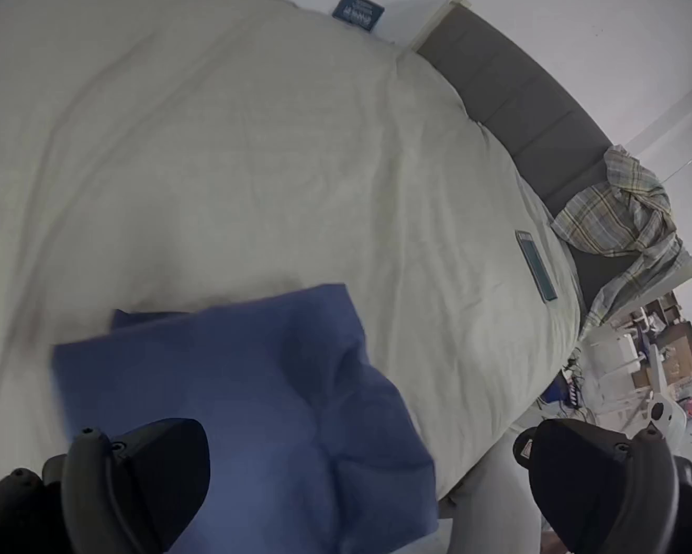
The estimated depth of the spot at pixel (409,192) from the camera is 16 inches.
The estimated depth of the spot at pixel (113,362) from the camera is 6 inches.
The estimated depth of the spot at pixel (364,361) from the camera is 9 inches.
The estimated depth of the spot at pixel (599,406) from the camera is 59 inches.
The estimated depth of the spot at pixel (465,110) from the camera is 31 inches.
